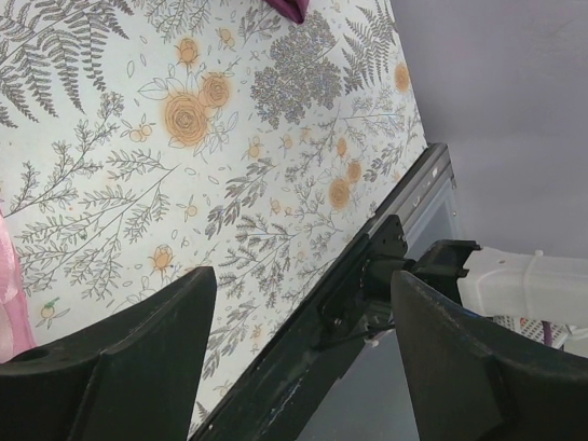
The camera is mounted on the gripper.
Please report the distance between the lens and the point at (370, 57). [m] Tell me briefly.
The distance from the camera to the point at (370, 57) is 0.546m.
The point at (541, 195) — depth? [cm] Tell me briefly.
From where the picture was taken, the point at (541, 195) is about 66.5cm away.
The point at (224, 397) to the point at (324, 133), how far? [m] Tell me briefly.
The point at (324, 133) lies at a distance from the point at (224, 397) of about 0.301m.
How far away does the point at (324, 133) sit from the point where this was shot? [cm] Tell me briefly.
Looking through the camera, the point at (324, 133) is about 48.8cm away.
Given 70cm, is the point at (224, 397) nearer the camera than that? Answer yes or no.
Yes
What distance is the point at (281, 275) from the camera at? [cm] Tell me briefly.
The distance between the lens and the point at (281, 275) is 45.1cm.
